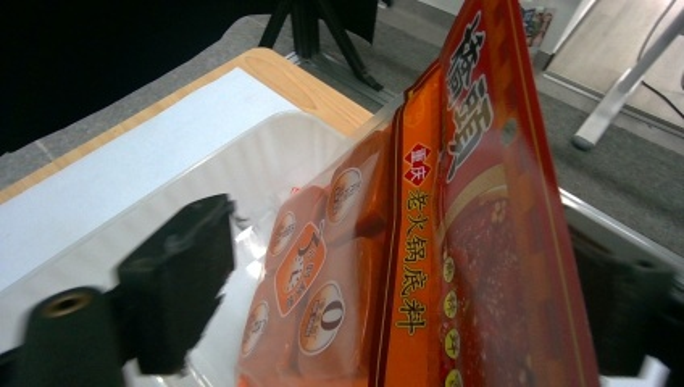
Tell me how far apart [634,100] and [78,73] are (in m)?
1.902

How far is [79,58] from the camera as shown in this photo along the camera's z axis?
3.231 ft

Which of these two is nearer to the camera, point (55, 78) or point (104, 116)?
point (55, 78)

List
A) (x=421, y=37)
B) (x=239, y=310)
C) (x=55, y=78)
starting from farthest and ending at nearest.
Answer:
(x=421, y=37) → (x=55, y=78) → (x=239, y=310)

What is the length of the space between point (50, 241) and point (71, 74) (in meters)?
0.953

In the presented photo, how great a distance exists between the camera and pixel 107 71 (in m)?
1.069

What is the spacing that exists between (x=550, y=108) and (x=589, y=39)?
53.8 centimetres

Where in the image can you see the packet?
[452,266]

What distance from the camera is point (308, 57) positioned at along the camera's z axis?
1.447 meters

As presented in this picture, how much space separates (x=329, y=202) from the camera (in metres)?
0.217

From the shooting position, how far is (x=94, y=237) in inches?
8.00

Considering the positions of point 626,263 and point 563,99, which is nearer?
point 626,263

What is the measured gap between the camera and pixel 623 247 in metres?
0.067

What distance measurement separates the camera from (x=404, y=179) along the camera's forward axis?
0.531 ft

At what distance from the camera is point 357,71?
137.6cm

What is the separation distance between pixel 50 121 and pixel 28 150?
0.718 feet

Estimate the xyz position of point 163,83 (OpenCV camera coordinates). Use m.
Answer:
(-0.675, -0.426, 1.330)

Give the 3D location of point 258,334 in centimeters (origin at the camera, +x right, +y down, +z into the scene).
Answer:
(-5.0, 8.7, 21.5)
